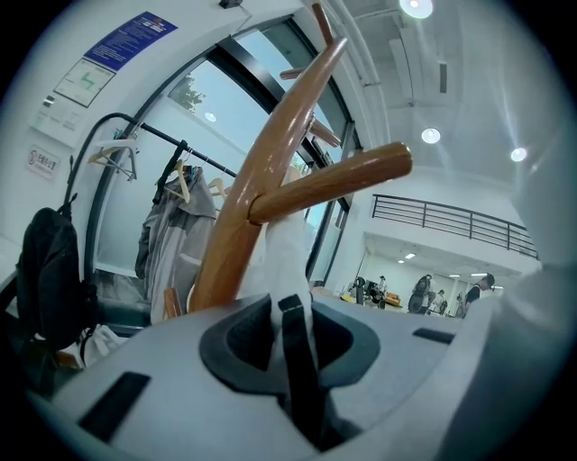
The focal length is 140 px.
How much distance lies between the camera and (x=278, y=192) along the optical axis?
0.08 m

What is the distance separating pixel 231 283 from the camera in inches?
3.91

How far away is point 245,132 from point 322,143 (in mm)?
1094

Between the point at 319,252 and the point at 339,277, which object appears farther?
the point at 339,277

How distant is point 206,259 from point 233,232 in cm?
2.8

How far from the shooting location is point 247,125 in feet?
3.37

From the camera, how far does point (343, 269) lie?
115.53 inches

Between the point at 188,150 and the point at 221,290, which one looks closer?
the point at 221,290

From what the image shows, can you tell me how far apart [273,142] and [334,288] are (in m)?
3.38

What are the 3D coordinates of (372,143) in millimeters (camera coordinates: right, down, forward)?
(2383, -2365, 3085)

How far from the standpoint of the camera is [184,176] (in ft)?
1.54

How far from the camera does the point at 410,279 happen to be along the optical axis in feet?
15.13

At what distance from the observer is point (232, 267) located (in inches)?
3.23

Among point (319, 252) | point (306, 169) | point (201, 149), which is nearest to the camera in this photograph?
point (201, 149)

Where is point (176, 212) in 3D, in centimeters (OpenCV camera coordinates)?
(-46.8, -6.3, 48.0)

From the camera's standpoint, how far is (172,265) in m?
0.47
